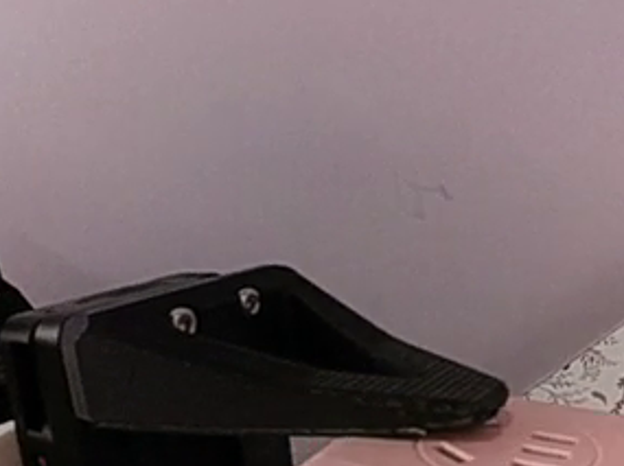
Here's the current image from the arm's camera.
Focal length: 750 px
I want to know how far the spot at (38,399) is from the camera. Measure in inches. 6.0 inches
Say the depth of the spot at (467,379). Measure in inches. 5.1 inches
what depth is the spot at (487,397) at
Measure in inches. 4.8 inches
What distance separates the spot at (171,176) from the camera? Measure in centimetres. 62.4 centimetres
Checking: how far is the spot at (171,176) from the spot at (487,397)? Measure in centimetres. 53.0 centimetres
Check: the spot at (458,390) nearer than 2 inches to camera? no
